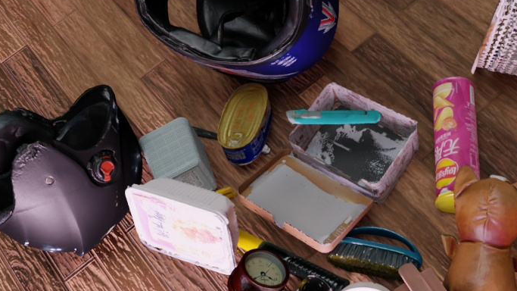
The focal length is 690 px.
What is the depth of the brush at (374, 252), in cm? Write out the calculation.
Edges: (334, 248), (421, 267)
Physical size across the line of sight ≈ 13.4 cm
Apparent size = √((421 − 334)² + (267 − 248)²) = 89 px
Distance from the camera = focal length × physical size / apparent size = 690 × 13.4 / 89 = 103.9 cm
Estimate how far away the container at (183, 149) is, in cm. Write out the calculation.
Edges: (178, 117), (211, 190)
Physical size across the line of sight ≈ 13.1 cm
Apparent size = √((211 − 178)² + (190 − 117)²) = 80 px
Distance from the camera = focal length × physical size / apparent size = 690 × 13.1 / 80 = 113.0 cm
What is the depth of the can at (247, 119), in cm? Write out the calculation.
Edges: (256, 83), (235, 165)
Physical size across the line of sight ≈ 14.2 cm
Apparent size = √((256 − 235)² + (165 − 83)²) = 85 px
Distance from the camera = focal length × physical size / apparent size = 690 × 14.2 / 85 = 115.3 cm
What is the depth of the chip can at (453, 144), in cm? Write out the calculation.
Edges: (450, 77), (453, 212)
Physical size across the line of sight ≈ 21.2 cm
Apparent size = √((453 − 450)² + (212 − 77)²) = 135 px
Distance from the camera = focal length × physical size / apparent size = 690 × 21.2 / 135 = 108.4 cm
